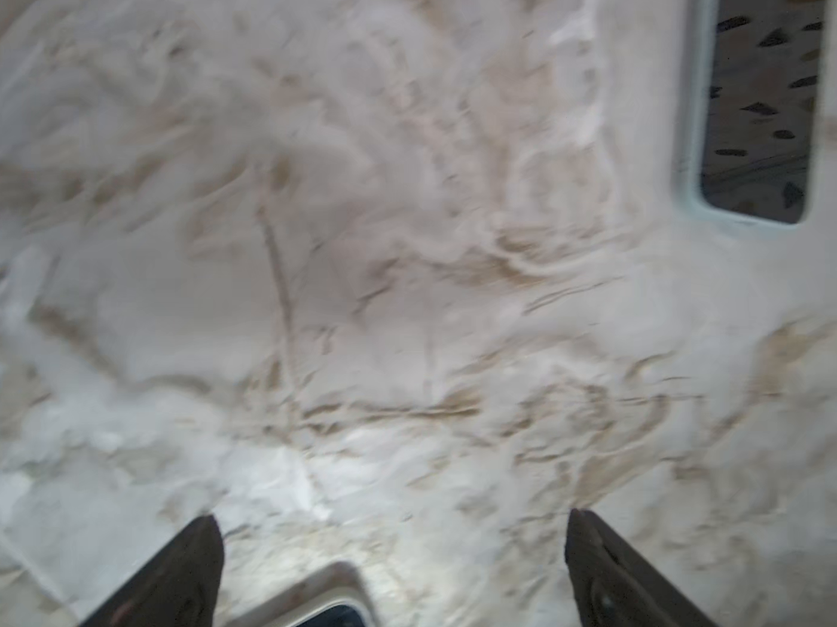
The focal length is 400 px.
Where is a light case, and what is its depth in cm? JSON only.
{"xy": [759, 77], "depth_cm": 20.3}
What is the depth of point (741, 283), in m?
0.21
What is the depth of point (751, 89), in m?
0.20
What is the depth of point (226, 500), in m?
0.17
